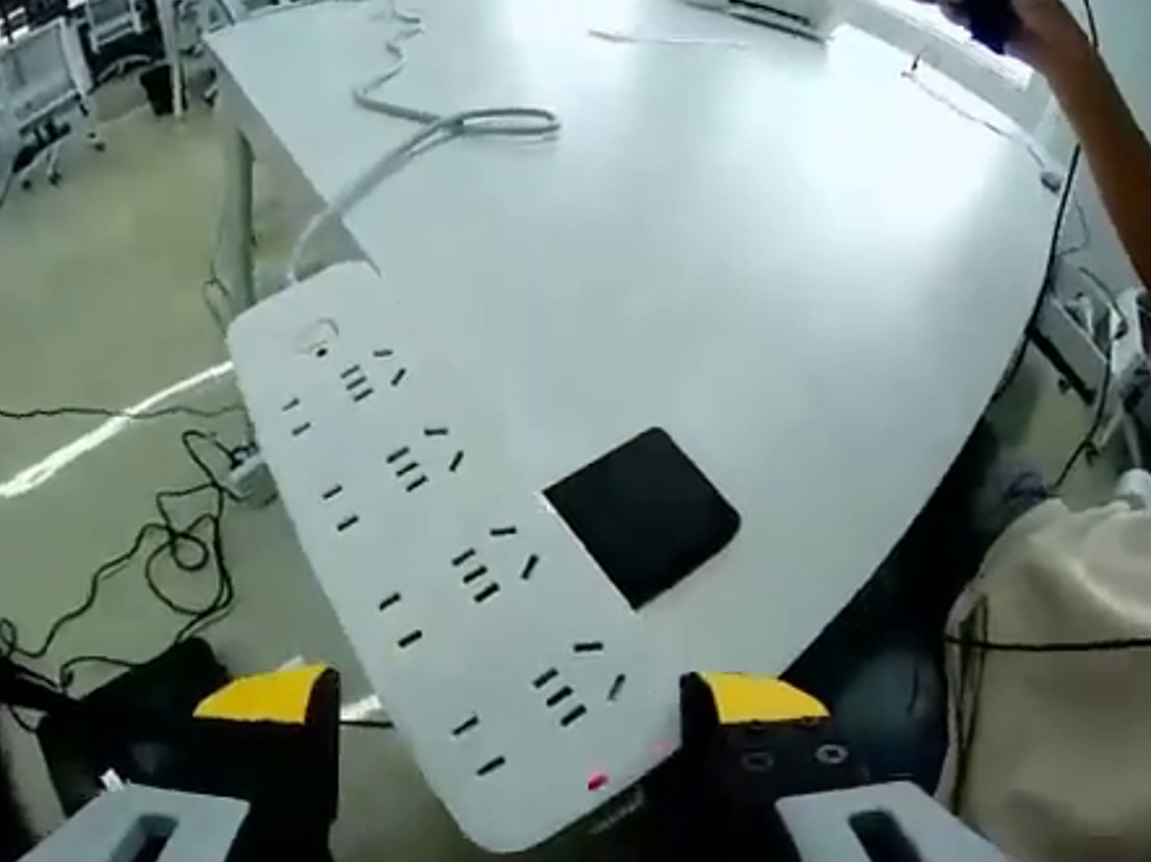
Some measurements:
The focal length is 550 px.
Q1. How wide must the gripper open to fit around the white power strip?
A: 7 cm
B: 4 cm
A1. A: 7 cm

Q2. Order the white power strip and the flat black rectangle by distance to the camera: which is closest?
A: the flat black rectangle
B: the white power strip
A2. B: the white power strip

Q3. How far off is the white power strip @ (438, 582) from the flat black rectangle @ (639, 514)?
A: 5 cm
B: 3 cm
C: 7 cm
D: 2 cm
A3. C: 7 cm

